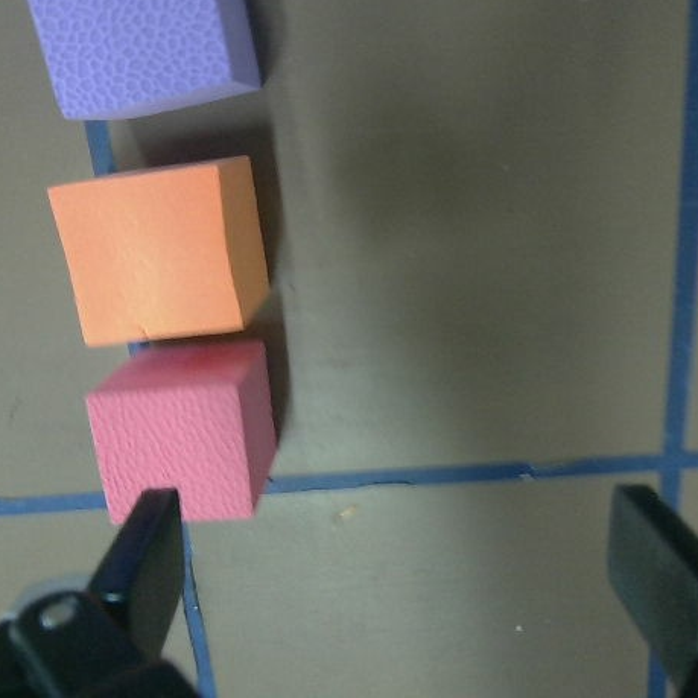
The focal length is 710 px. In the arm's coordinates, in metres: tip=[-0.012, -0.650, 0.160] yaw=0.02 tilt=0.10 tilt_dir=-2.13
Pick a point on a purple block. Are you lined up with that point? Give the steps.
Purple block: pixel (137, 40)
Where the gripper would land: (398, 313)
Gap right in the image ≈ -0.083 m
Gap up in the image ≈ 0.108 m
Image right, in the arm's axes = (cos(yaw), sin(yaw)) = (cos(0.02), sin(0.02)) = (1.000, 0.020)
Image up, in the arm's axes = (-sin(yaw), cos(yaw)) = (-0.020, 1.000)
Move = gap right · image right + gap up · image up = -0.083 · (1.000, 0.020) + 0.108 · (-0.020, 1.000) = (-0.085, 0.106) m
Goal = tip + move = (-0.012, -0.650) + (-0.085, 0.106) = (-0.097, -0.544) m
Distance to move = √((-0.085)² + 0.106²) = 0.136 m
Lined up (within 0.02 m)? 0.136 ≥ 0.02, so no
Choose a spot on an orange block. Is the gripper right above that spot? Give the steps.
Orange block: pixel (164, 248)
Where the gripper would land: (398, 313)
Gap right in the image ≈ -0.082 m
Gap up in the image ≈ 0.040 m
Image right, in the arm's axes = (cos(yaw), sin(yaw)) = (cos(0.02), sin(0.02)) = (1.000, 0.020)
Image up, in the arm's axes = (-sin(yaw), cos(yaw)) = (-0.020, 1.000)
Move = gap right · image right + gap up · image up = -0.082 · (1.000, 0.020) + 0.040 · (-0.020, 1.000) = (-0.083, 0.038) m
Goal = tip + move = (-0.012, -0.650) + (-0.083, 0.038) = (-0.095, -0.612) m
Distance to move = √((-0.083)² + 0.038²) = 0.091 m
Lined up (within 0.02 m)? 0.091 ≥ 0.02, so no
